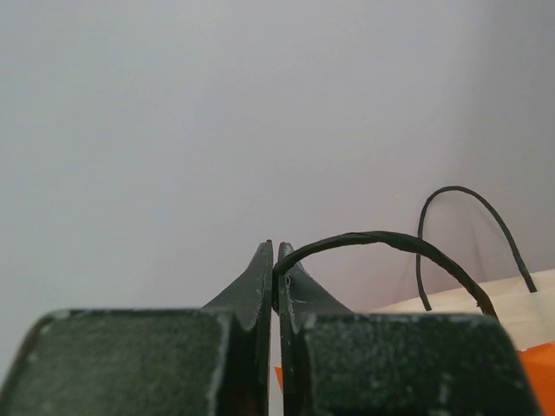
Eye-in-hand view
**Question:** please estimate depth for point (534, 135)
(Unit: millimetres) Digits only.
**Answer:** 298

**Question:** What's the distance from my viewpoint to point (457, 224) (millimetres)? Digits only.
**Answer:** 326

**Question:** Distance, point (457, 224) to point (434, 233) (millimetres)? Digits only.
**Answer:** 23

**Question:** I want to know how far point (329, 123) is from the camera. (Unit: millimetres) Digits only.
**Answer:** 313

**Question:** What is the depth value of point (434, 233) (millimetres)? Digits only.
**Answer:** 330

